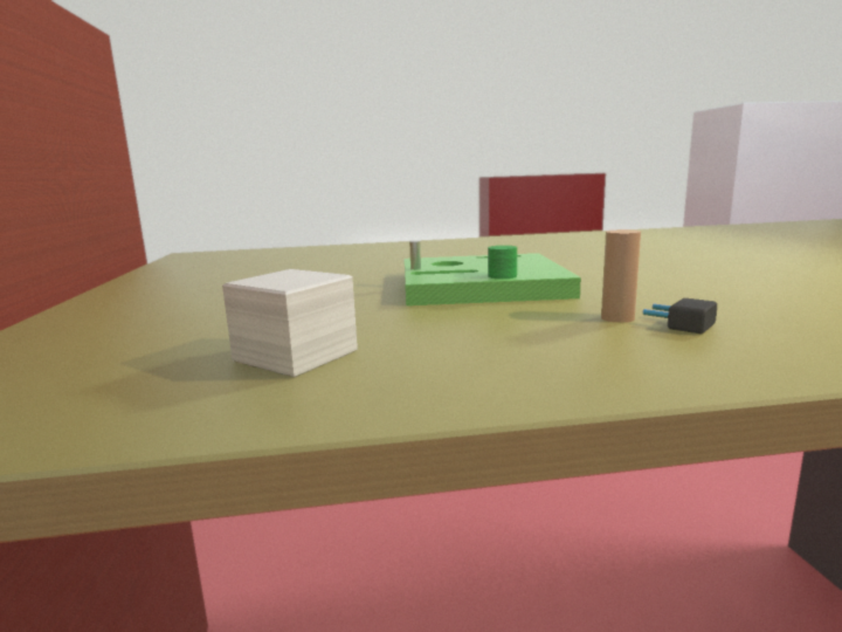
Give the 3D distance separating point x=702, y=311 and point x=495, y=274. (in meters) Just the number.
0.166
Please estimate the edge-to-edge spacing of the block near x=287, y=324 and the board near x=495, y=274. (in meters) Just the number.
0.112
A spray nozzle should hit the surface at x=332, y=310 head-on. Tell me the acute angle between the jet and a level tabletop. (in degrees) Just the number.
0
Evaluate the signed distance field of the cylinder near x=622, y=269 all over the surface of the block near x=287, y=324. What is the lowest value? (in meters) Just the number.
0.183
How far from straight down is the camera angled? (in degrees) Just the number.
75
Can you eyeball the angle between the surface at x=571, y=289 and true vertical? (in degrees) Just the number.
0
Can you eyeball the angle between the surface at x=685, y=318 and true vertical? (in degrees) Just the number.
1
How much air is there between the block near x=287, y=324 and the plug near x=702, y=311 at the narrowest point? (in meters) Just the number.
0.201
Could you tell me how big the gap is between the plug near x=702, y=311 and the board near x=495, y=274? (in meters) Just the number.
0.074
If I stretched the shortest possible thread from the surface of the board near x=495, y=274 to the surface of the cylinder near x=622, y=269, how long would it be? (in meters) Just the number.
0.054
